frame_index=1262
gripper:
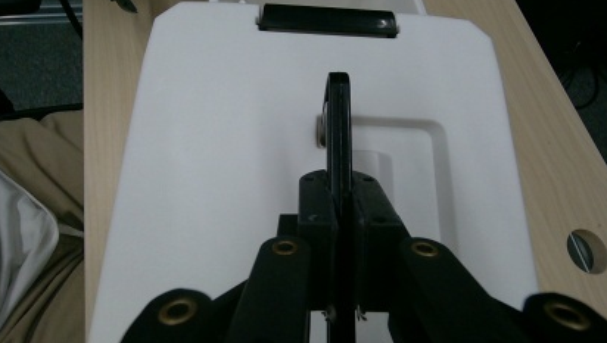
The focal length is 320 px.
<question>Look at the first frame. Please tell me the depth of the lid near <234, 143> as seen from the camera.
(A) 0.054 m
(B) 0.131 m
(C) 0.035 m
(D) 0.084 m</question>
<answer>B</answer>
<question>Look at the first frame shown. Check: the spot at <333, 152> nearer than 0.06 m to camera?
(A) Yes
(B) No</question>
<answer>B</answer>
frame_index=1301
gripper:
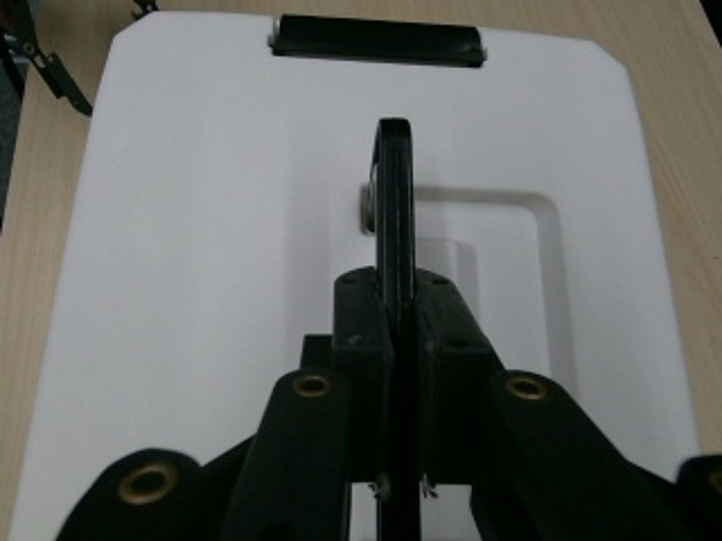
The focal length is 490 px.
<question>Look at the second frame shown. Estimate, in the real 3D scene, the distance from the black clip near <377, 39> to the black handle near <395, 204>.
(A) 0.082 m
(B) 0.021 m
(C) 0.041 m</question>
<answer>A</answer>
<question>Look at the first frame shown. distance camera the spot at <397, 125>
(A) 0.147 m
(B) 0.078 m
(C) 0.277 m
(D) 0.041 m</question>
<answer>A</answer>
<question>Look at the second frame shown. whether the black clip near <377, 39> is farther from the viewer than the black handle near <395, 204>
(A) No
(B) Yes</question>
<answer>B</answer>
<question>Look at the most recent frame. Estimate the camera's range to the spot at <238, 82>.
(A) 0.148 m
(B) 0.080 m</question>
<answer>A</answer>
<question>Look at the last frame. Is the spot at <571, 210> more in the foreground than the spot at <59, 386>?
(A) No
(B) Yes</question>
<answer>A</answer>
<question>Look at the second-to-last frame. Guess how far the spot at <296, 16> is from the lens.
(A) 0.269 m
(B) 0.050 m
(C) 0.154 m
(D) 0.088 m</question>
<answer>C</answer>
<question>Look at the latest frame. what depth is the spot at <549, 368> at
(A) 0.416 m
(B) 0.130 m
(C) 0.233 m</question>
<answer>B</answer>
